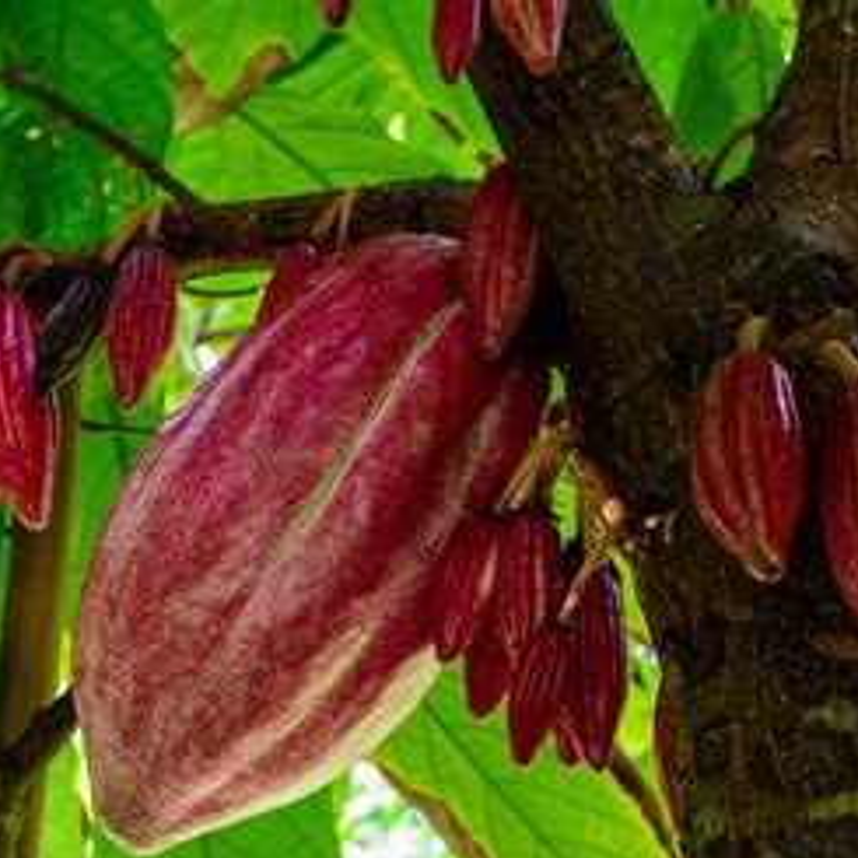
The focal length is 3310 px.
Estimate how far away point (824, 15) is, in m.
0.837
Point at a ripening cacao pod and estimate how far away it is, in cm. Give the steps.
Pixel: (292, 544)
Edge pixels: (124, 838), (453, 250)
Apparent span = √((453 - 124)² + (838 - 250)²) = 674 px
Real span ≈ 18.0 cm
Depth = focal length · real span / apparent span = 3310 · 18.0 / 674 = 88.4 cm
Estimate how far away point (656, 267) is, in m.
0.792
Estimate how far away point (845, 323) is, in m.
0.777
